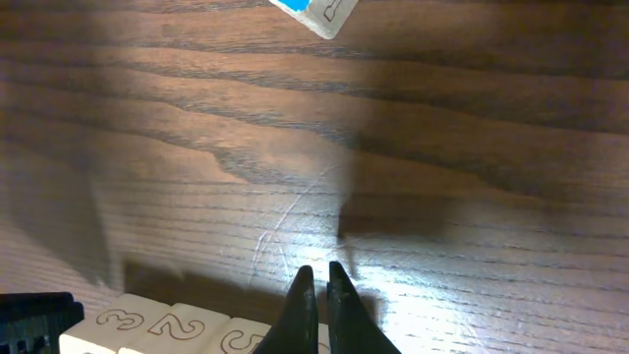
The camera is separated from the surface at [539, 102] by 8.9 cm.
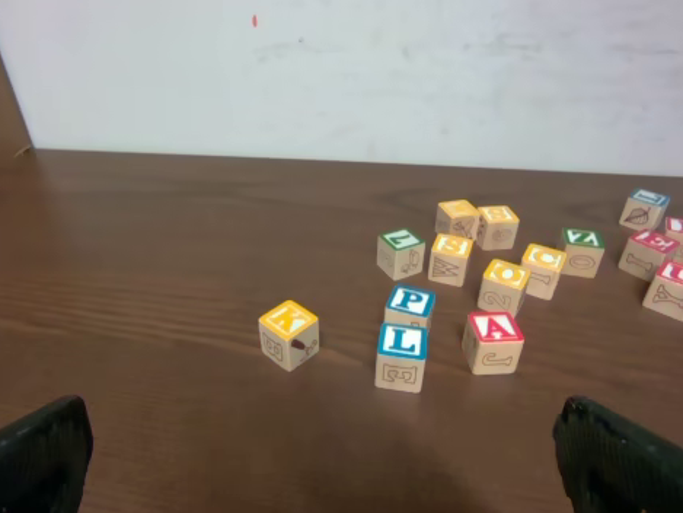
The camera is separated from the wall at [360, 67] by 55.7 cm.
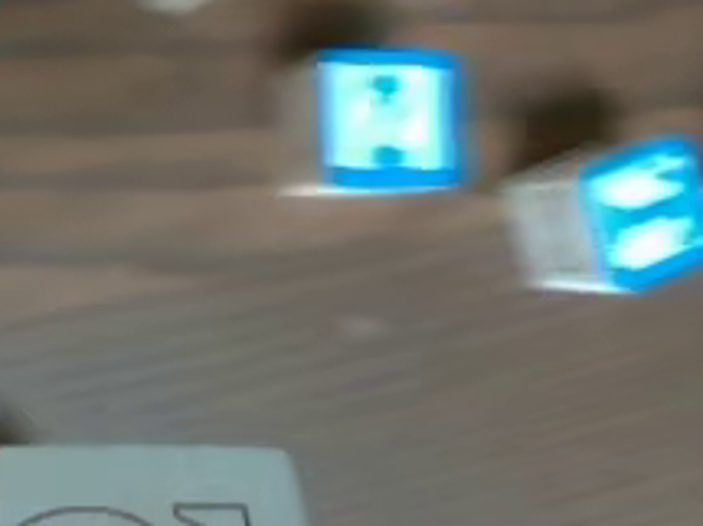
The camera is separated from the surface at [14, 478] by 9.3 cm.
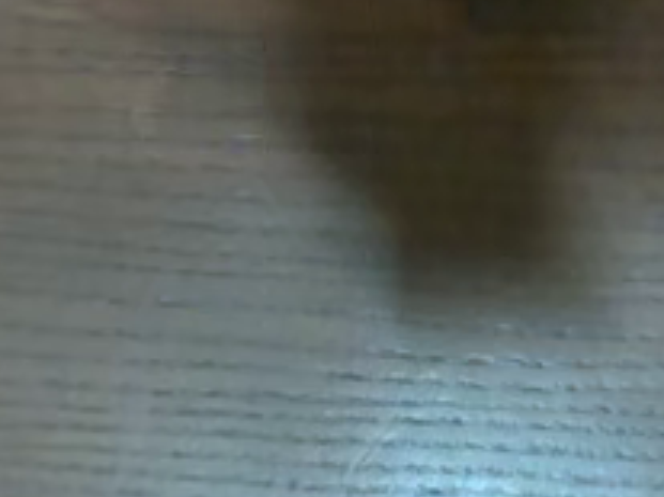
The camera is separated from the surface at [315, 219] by 14.9 cm.
